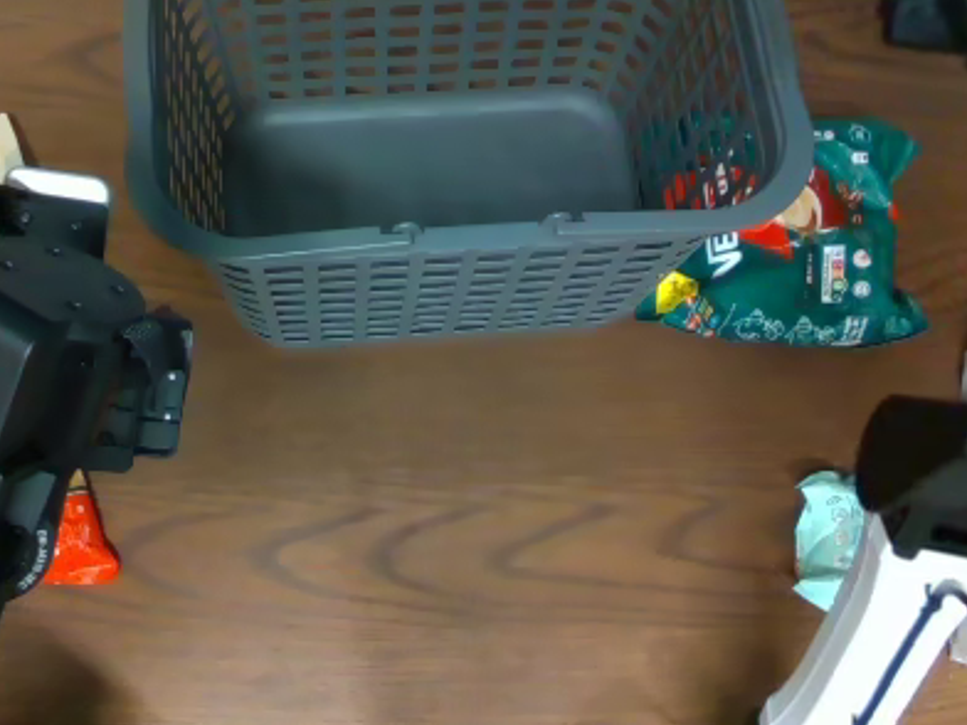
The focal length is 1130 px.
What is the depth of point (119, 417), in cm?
49.3
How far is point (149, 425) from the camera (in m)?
0.52
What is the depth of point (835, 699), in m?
0.64
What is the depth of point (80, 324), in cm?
35.5
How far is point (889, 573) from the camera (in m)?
0.58
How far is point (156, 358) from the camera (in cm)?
51.1
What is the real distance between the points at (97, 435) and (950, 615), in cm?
44.9
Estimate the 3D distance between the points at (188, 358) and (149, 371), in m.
0.02
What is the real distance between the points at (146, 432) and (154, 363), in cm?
3.4
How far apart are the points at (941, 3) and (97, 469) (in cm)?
53.9
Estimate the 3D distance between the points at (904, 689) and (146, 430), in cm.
44.0
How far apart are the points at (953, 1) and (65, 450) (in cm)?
55.4
